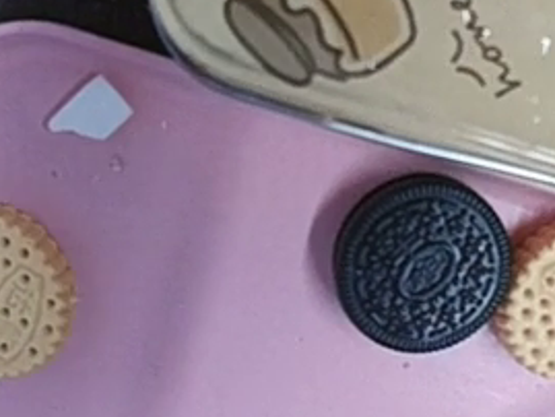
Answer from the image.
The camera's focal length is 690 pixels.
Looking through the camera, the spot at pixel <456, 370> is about eight inches away.
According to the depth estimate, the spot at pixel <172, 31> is four inches from the camera.
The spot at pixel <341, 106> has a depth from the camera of five inches.
